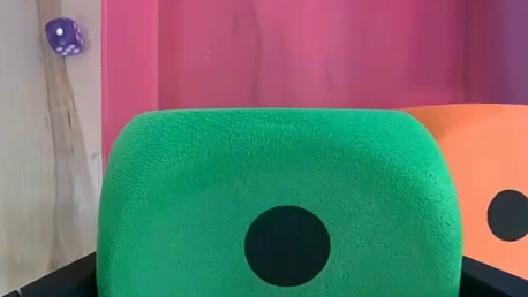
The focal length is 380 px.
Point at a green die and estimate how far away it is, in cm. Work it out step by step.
Pixel: (280, 234)
Edge pixels: (98, 258), (460, 258)
Span in pixels = 460 − 98 = 362 px
Actual span ≈ 7.1 cm
Depth = focal length × actual span / span in pixels = 380 × 7.1 / 362 = 7.5 cm
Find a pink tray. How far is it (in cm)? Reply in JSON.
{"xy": [206, 50], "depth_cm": 19.7}
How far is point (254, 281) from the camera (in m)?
0.073
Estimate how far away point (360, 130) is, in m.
0.068
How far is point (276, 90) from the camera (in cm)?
20.1
